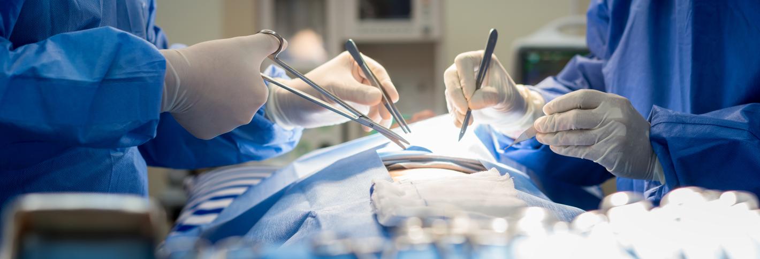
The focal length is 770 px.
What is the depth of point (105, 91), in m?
0.745
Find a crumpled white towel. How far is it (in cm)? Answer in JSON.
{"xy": [445, 197], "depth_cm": 78.1}
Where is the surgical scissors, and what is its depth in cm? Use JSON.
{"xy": [329, 94], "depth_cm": 93.0}
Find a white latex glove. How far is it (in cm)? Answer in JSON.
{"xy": [338, 85], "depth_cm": 99.7}
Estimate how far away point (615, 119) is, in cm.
88.7
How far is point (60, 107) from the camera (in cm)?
73.3
